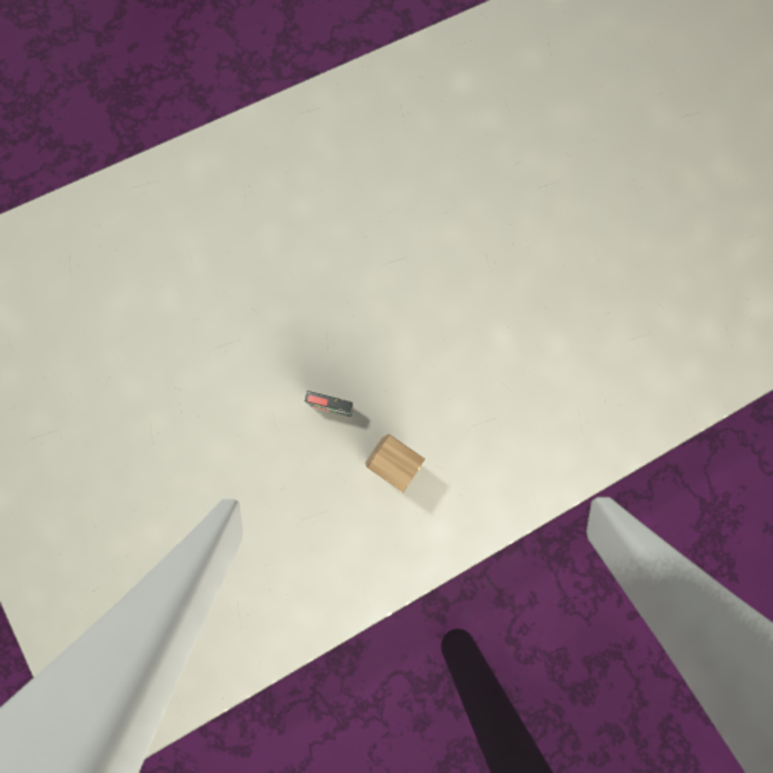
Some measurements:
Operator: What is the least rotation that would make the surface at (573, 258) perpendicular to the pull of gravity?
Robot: 0°
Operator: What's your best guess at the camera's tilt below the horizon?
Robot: 82°
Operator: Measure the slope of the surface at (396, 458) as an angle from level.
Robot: 0°
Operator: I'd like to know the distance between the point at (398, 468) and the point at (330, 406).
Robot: 9 cm
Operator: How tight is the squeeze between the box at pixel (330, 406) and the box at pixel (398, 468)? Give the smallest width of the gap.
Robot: 3 cm
